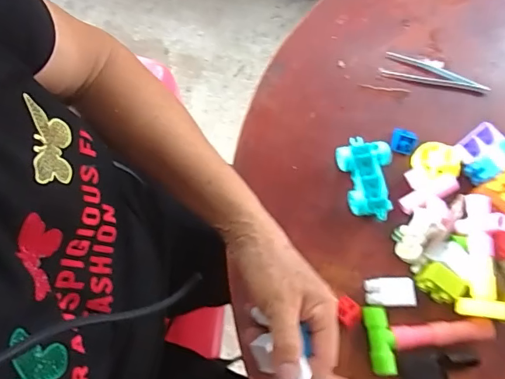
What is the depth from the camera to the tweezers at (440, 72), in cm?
52.6
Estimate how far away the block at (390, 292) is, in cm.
42.8
